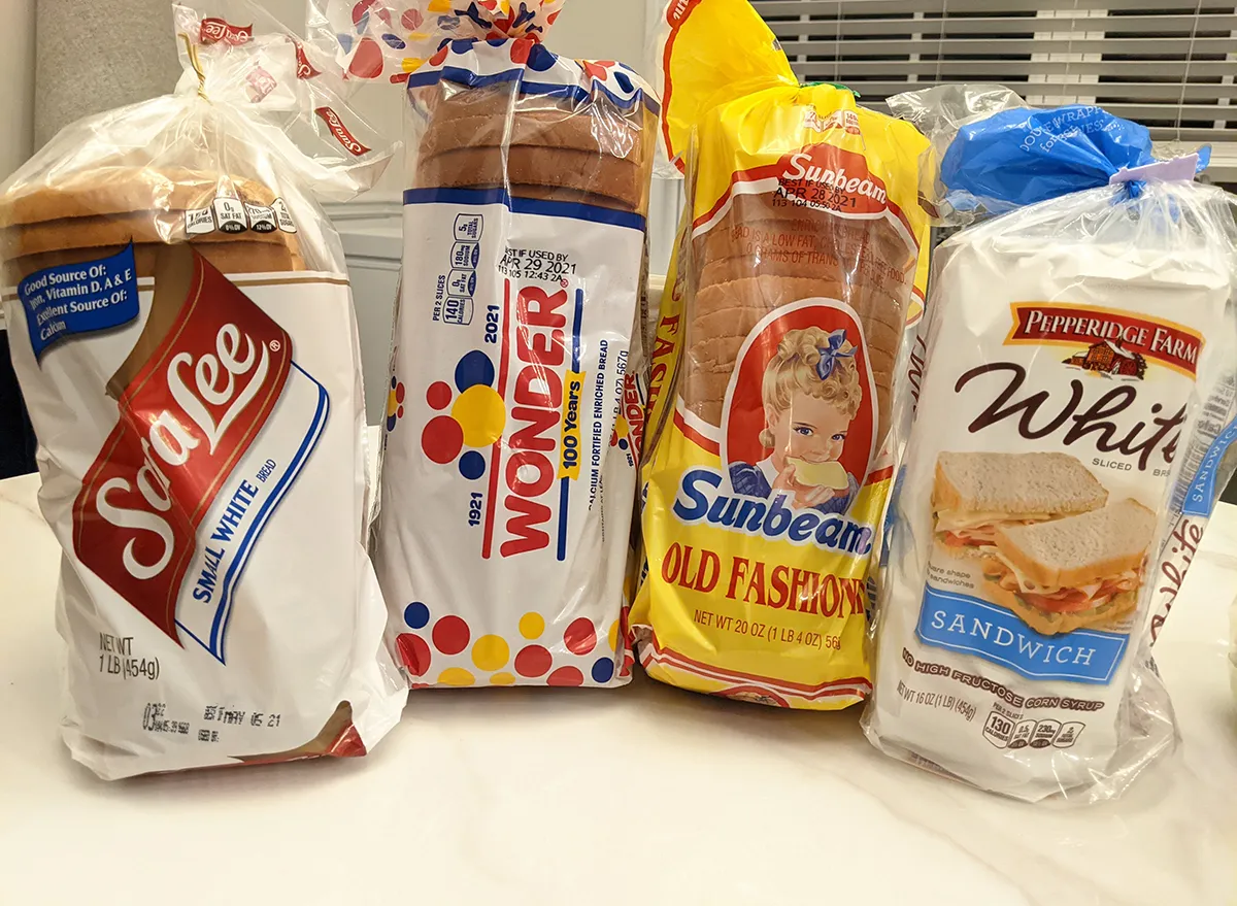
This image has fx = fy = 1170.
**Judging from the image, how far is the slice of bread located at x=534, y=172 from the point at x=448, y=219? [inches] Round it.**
The distance is about 2 inches.

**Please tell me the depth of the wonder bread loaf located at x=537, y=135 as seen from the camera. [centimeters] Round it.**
The camera is 57 centimeters from the wonder bread loaf located at x=537, y=135.

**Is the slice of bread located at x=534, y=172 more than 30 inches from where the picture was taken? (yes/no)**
no

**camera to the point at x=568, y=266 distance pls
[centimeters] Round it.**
59 centimeters, roughly.

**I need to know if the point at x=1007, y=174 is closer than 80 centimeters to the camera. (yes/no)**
yes

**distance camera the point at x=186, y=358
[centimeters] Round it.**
Estimated at 52 centimeters.

